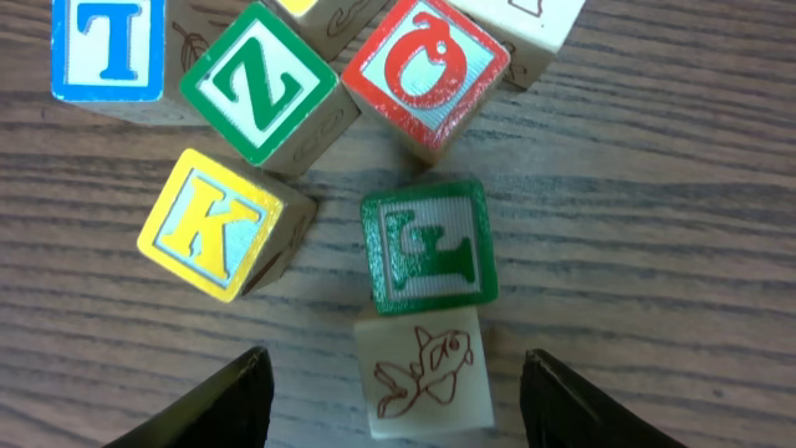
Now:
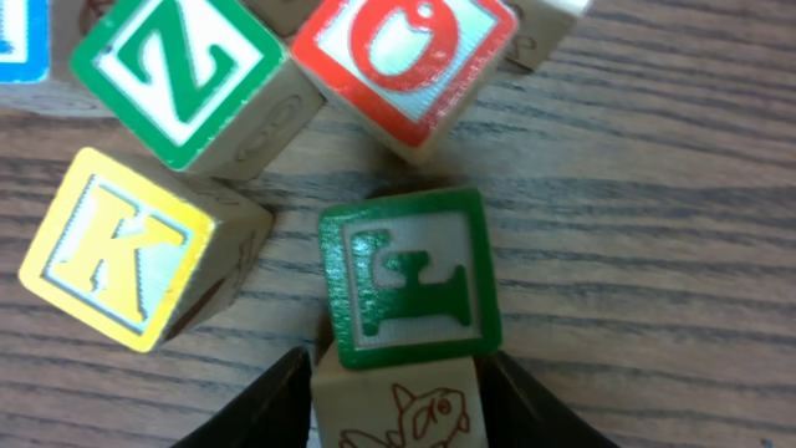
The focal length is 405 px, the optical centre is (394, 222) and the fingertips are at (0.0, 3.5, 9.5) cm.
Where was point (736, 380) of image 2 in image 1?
[693, 341]
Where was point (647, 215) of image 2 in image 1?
[619, 206]
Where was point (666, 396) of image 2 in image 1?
[635, 354]
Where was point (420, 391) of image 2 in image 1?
[436, 332]
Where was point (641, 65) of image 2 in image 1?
[614, 85]
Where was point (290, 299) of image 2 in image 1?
[329, 272]
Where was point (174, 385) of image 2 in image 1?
[233, 343]
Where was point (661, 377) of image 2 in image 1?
[631, 339]
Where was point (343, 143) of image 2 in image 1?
[374, 147]
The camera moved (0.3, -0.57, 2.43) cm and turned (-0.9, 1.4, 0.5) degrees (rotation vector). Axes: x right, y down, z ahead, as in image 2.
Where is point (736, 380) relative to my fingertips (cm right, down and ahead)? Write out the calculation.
Same point in image 1: (693, 341)
Lens distortion: small
Corrected for the turn = (693, 341) rotated by (0.9, -1.4, -0.5) degrees = (678, 330)
Parallax in x = 678 - 736 = -58 px
Pixels from centre = 678 - 394 = 284 px
Depth = (focal length * move right - pixels from centre * move ahead) / parallax = (405 * 0.3 - 284 * 2.43) / (-58) = (121.5 - 690.12) / (-58) = -568.62 / (-58) = 9.8 cm
Right of the camera ~ 8.4 cm
Down from the camera ~ 3.9 cm
Offset = (right, down, depth) - fingertips = (8.4, 3.9, 9.8) - (0.0, 3.5, 9.5) = (8.4, 0.4, 0.3) cm
Between the fingers? no
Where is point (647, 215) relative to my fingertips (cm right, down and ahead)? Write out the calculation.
Same point in image 1: (619, 206)
Lens distortion: small
Corrected for the turn = (619, 206) rotated by (0.9, -1.4, -0.5) degrees = (606, 198)
Parallax in x = 606 - 647 = -41 px
Pixels from centre = 606 - 394 = 212 px
Depth = (focal length * move right - pixels from centre * move ahead) / parallax = (405 * 0.3 - 212 * 2.43) / (-41) = (121.5 - 515.16) / (-41) = -393.66 / (-41) = 9.6 cm
Right of the camera = (x - centre x) * depth / focal length = (647 - 394) * 9.6 / 405 = 6.0 cm
Down from the camera = (y - centre y) * depth / focal length = (215 - 222) * 9.6 / 405 = -0.2 cm
Offset = (right, down, depth) - fingertips = (6.0, -0.2, 9.6) - (0.0, 3.5, 9.5) = (6.0, -3.7, 0.1) cm
Between the fingers? no
